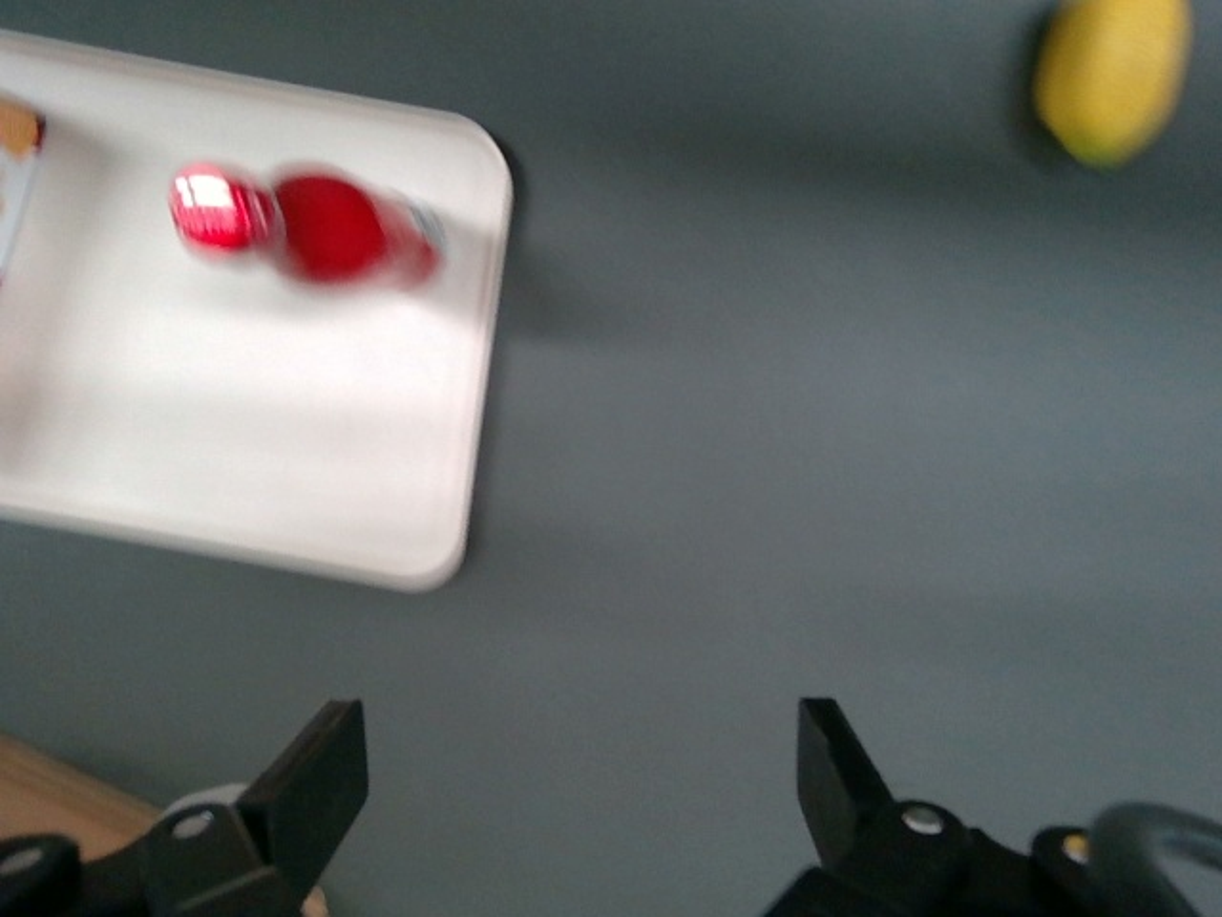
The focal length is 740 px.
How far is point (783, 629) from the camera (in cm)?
45.6
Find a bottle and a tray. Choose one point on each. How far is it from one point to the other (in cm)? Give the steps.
Bottle: at (325, 228), depth ≈ 26.6 cm
Tray: at (243, 411), depth ≈ 43.2 cm
Difference in the image plane ≈ 12.8 cm
Depth difference = 43.2 - 26.6 = 16.6 cm
Distance = √(difference in the image plane² + depth difference²) = √(12.8² + 16.6²) = 21.0 cm
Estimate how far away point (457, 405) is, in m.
0.428
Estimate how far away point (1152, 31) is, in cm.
33.0
